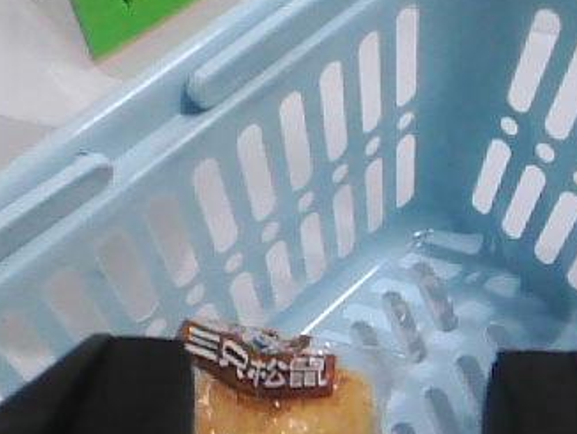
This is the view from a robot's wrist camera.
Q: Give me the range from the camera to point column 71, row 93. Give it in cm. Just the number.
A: 48.3
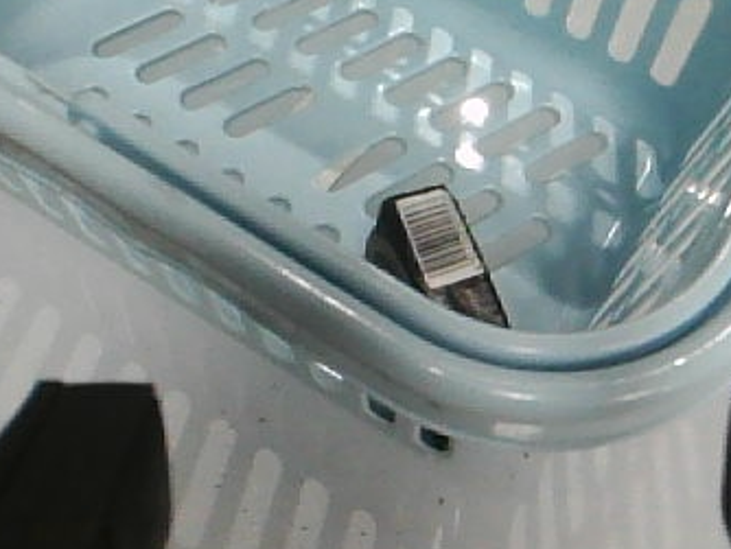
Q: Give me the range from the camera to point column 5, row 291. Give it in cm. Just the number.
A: 40.4
